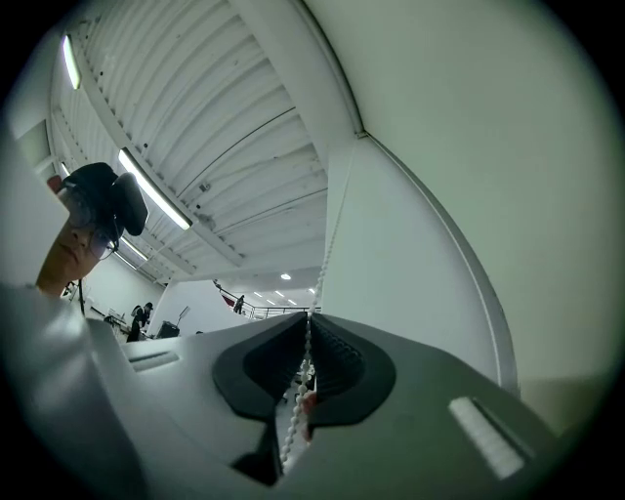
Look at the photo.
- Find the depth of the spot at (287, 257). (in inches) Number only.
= 75.2
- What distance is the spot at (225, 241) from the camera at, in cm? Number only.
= 203.9
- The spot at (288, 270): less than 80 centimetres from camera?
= No
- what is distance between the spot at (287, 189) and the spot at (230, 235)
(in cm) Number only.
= 115.6
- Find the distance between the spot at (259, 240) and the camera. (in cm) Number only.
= 194.0
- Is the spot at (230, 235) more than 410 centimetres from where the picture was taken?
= No
